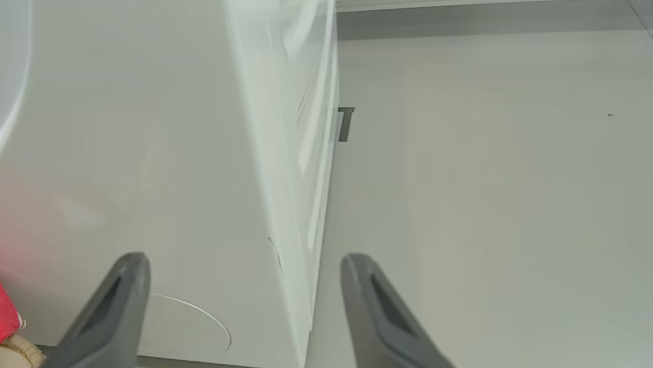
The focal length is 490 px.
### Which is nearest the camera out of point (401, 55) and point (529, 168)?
Point (529, 168).

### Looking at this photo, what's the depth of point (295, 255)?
34.3 cm.

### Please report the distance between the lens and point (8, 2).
20.8 cm.

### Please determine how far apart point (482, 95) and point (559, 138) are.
13.4 cm.

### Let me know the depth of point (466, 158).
67.3 cm.

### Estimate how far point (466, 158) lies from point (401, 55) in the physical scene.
30.4 cm.

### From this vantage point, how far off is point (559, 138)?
68.5 cm.

